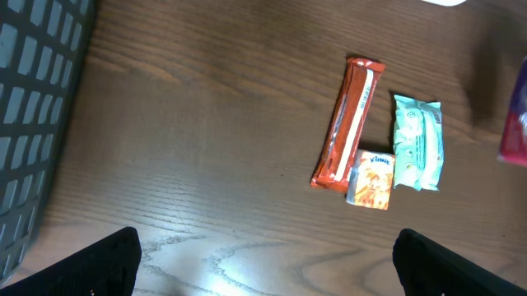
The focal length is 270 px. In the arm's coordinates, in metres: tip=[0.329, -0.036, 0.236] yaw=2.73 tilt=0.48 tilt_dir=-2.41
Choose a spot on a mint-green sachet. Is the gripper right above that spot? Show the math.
Mint-green sachet: pixel (417, 131)
Going straight down, the gripper lands at: (221, 171)
Gap right in the picture ≈ 0.246 m
Gap up in the picture ≈ 0.054 m
Picture right, in the arm's axes = (cos(yaw), sin(yaw)) = (cos(2.73), sin(2.73)) = (-0.916, 0.400)
Picture up, in the arm's axes = (-sin(yaw), cos(yaw)) = (-0.400, -0.916)
Move = gap right × picture right + gap up × picture up = 0.246 × (-0.916, 0.400) + 0.054 × (-0.400, -0.916) = (-0.247, 0.049) m
Target = tip + move = (0.329, -0.036) + (-0.247, 0.049) = (0.082, 0.013) m
Length of the move = √((-0.247)² + 0.049²) = 0.252 m
Lined up (within 0.02 m)? 0.252 ≥ 0.02, so no
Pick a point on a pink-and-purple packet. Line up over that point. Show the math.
Pink-and-purple packet: pixel (513, 149)
Going straight down, the gripper lands at: (221, 171)
Gap right in the picture ≈ 0.356 m
Gap up in the picture ≈ 0.032 m
Picture right, in the arm's axes = (cos(yaw), sin(yaw)) = (cos(2.73), sin(2.73)) = (-0.916, 0.400)
Picture up, in the arm's axes = (-sin(yaw), cos(yaw)) = (-0.400, -0.916)
Move = gap right × picture right + gap up × picture up = 0.356 × (-0.916, 0.400) + 0.032 × (-0.400, -0.916) = (-0.339, 0.113) m
Target = tip + move = (0.329, -0.036) + (-0.339, 0.113) = (-0.010, 0.077) m
Length of the move = √((-0.339)² + 0.113²) = 0.357 m
Lined up before the move (within 0.02 m)? 0.357 ≥ 0.02, so no
